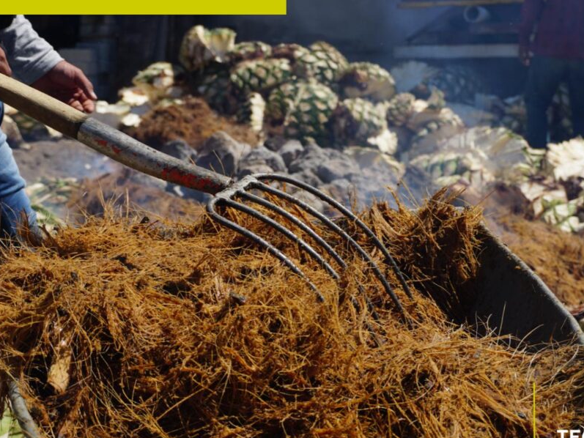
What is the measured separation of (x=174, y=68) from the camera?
7.82 meters

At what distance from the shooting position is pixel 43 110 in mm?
2311

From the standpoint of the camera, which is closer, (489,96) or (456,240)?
(456,240)

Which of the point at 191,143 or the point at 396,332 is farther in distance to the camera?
the point at 191,143

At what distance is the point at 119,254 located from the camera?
235cm

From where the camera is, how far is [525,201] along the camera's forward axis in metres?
5.01

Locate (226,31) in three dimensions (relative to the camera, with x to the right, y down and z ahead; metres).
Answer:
(-0.75, -2.12, 7.65)

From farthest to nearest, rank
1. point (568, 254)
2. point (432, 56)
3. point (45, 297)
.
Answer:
1. point (432, 56)
2. point (568, 254)
3. point (45, 297)

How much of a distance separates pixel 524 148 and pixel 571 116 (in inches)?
48.4

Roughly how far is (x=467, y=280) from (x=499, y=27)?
6.49 metres

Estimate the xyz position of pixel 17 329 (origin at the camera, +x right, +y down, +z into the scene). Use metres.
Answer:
(-0.80, 0.32, 1.96)

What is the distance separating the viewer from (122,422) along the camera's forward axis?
187 cm

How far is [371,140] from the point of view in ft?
22.0

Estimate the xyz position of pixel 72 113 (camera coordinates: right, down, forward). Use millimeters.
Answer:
(-758, -363, 2335)

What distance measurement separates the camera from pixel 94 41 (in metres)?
8.37

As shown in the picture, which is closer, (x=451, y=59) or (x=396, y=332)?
(x=396, y=332)

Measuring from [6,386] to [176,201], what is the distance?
2986 mm

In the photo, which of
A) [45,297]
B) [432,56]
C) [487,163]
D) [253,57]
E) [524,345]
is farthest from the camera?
[432,56]

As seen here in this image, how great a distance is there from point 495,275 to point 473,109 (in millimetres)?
5823

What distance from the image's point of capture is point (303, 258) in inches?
97.6

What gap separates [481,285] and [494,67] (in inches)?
262

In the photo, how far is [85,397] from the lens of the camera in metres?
1.88

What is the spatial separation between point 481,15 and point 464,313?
6578 mm
